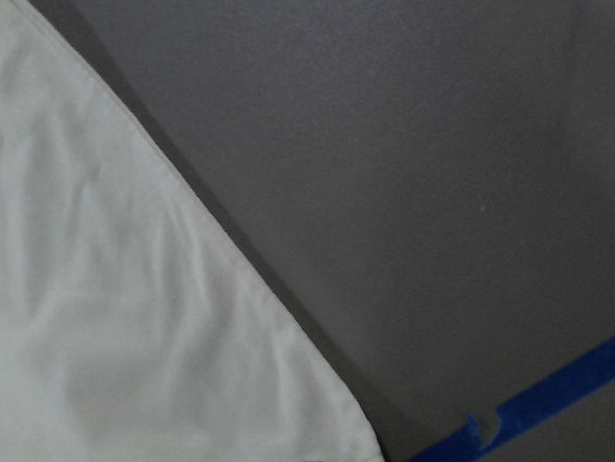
**Nearer to camera: point (x=588, y=290), or the cloth at (x=130, y=323)?
Options: the cloth at (x=130, y=323) | point (x=588, y=290)**
point (x=588, y=290)

**Would point (x=561, y=362) be farther from the viewpoint than point (x=227, y=348)?
Options: Yes | No**
No

**Work out how far point (x=346, y=312) is from the camera's viewpoint.
Options: 16.3 centimetres | 7.9 centimetres | 23.4 centimetres | 11.4 centimetres**
16.3 centimetres

**Need depth of point (x=175, y=326) from the camera.
Options: 9.7 centimetres | 17.5 centimetres | 31.5 centimetres**
17.5 centimetres

**What distance separates the cloth at (x=130, y=323) from point (x=588, y=290)?
Options: 15.1 centimetres | 25.4 centimetres**
15.1 centimetres

